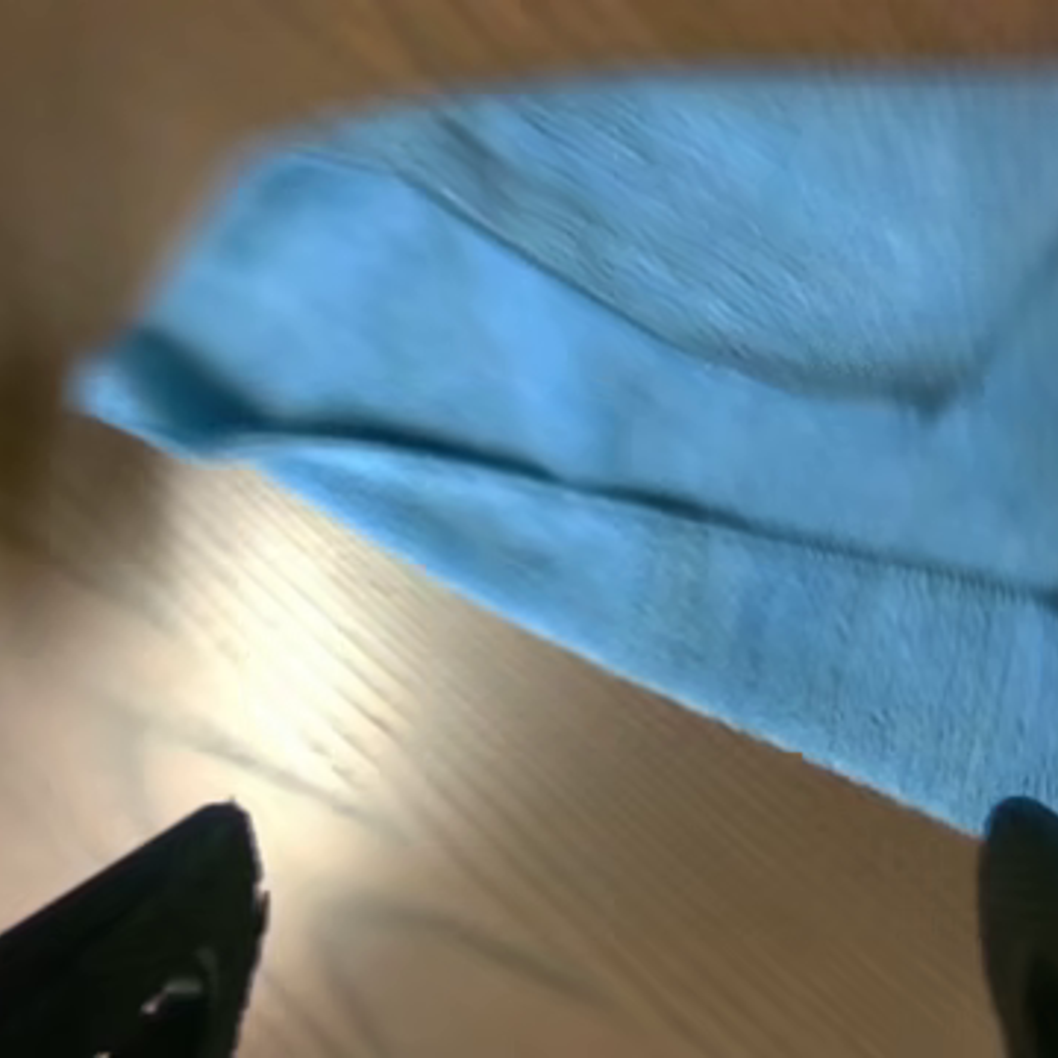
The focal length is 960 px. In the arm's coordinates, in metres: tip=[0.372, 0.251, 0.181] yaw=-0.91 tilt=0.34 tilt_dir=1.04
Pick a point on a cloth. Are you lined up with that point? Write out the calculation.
Cloth: pixel (812, 371)
Going straight down, the gripper lands at: (693, 575)
Gap right in the picture ≈ 0.032 m
Gap up in the picture ≈ 0.060 m
Picture right, in the arm's axes = (cos(yaw), sin(yaw)) = (cos(-0.91), sin(-0.91)) = (0.614, -0.790)
Picture up, in the arm's axes = (-sin(yaw), cos(yaw)) = (0.790, 0.614)
Move = gap right · picture right + gap up · picture up = 0.032 · (0.614, -0.790) + 0.060 · (0.790, 0.614) = (0.067, 0.012) m
New position = tip + move = (0.372, 0.251) + (0.067, 0.012) = (0.439, 0.263) m
Distance to move = √(0.067² + 0.012²) = 0.068 m
Lined up (within 0.02 m)? 0.068 ≥ 0.02, so no
